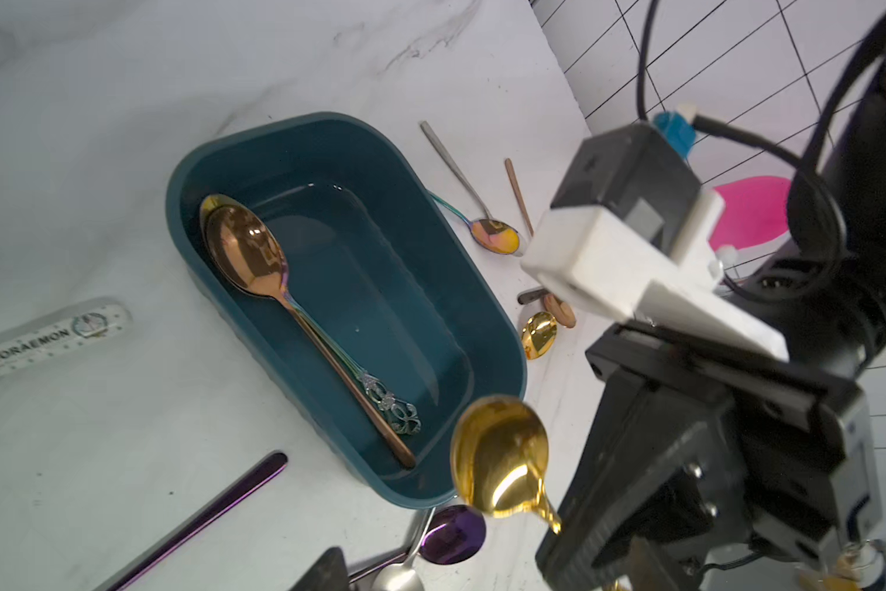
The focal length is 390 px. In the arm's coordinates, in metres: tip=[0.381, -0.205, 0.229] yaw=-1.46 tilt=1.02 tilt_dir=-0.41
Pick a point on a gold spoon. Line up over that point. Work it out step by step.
Gold spoon: at (246, 250)
Going straight down, the gripper lands at: (271, 521)
Error right in the image ≈ -0.049 m
Error up in the image ≈ 0.142 m
Image right, in the arm's axes = (cos(yaw), sin(yaw)) = (cos(-1.46), sin(-1.46)) = (0.111, -0.994)
Image up, in the arm's axes = (-sin(yaw), cos(yaw)) = (0.994, 0.111)
Move = error right × image right + error up × image up = -0.049 × (0.111, -0.994) + 0.142 × (0.994, 0.111) = (0.136, 0.064) m
New position = tip + move = (0.381, -0.205) + (0.136, 0.064) = (0.517, -0.141) m
Distance to move = √(0.136² + 0.064²) = 0.150 m
Lined up before the move (within 0.02 m)? 0.150 ≥ 0.02, so no
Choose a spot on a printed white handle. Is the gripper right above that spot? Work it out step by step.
Printed white handle: at (93, 321)
Going straight down, the gripper lands at: (271, 521)
Error right in the image ≈ -0.107 m
Error up in the image ≈ 0.096 m
Image right, in the arm's axes = (cos(yaw), sin(yaw)) = (cos(-1.46), sin(-1.46)) = (0.111, -0.994)
Image up, in the arm's axes = (-sin(yaw), cos(yaw)) = (0.994, 0.111)
Move = error right × image right + error up × image up = -0.107 × (0.111, -0.994) + 0.096 × (0.994, 0.111) = (0.084, 0.117) m
New position = tip + move = (0.381, -0.205) + (0.084, 0.117) = (0.465, -0.088) m
Distance to move = √(0.084² + 0.117²) = 0.144 m
Lined up (within 0.02 m)? 0.144 ≥ 0.02, so no
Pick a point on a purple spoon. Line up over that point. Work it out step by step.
Purple spoon: at (452, 541)
Going straight down, the gripper lands at: (271, 521)
Error right in the image ≈ 0.130 m
Error up in the image ≈ -0.017 m
Image right, in the arm's axes = (cos(yaw), sin(yaw)) = (cos(-1.46), sin(-1.46)) = (0.111, -0.994)
Image up, in the arm's axes = (-sin(yaw), cos(yaw)) = (0.994, 0.111)
Move = error right × image right + error up × image up = 0.130 × (0.111, -0.994) + (-0.017) × (0.994, 0.111) = (-0.002, -0.131) m
New position = tip + move = (0.381, -0.205) + (-0.002, -0.131) = (0.379, -0.336) m
Distance to move = √((-0.002)² + (-0.131)²) = 0.131 m
Lined up before the move (within 0.02 m)? 0.131 ≥ 0.02, so no
